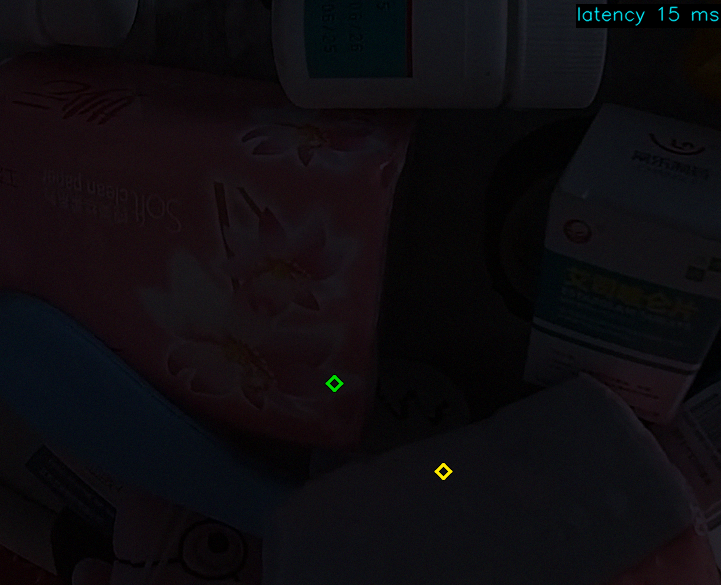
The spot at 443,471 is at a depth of 12 cm.
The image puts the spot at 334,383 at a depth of 14 cm.
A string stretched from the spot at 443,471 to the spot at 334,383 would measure 3 cm.
